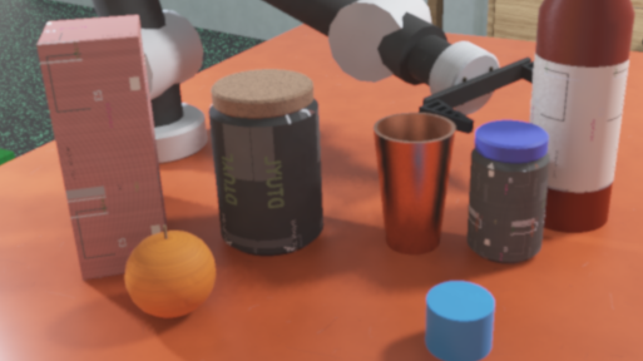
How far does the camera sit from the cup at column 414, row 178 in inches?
22.7 inches

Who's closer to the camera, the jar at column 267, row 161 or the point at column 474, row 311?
the point at column 474, row 311

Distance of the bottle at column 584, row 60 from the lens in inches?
22.4 inches

